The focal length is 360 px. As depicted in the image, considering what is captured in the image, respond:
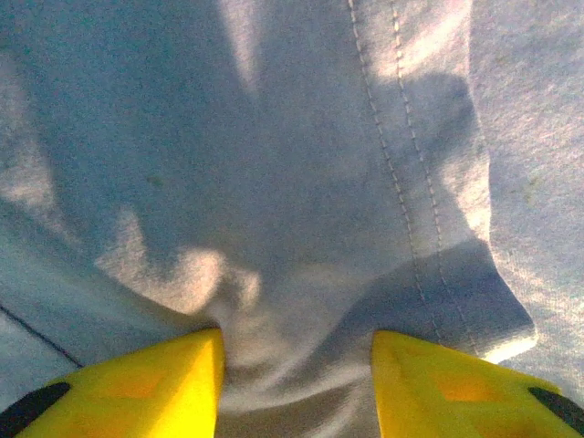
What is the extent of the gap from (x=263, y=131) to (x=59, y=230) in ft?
0.159

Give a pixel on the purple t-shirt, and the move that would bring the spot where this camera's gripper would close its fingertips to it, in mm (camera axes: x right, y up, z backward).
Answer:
(300, 182), offset (1, 42, 15)

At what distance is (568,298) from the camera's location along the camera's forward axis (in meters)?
0.099

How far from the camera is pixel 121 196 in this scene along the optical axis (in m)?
0.077

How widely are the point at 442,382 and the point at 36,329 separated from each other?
96mm

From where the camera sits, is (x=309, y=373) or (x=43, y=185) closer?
(x=43, y=185)

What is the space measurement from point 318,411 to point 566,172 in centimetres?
9.5

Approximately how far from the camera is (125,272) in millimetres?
79

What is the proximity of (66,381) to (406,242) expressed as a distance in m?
0.075

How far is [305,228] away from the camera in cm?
8.1

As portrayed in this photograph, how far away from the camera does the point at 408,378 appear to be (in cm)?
6.6

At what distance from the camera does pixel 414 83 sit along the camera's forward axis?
7.3cm

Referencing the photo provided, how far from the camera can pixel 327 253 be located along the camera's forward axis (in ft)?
0.270

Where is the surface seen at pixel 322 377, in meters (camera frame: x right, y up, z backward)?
(0.009, -0.044, -0.099)

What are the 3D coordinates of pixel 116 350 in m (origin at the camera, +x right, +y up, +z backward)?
(-0.046, -0.035, -0.093)

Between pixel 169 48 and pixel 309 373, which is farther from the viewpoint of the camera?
pixel 309 373

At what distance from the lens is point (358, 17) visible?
67 mm
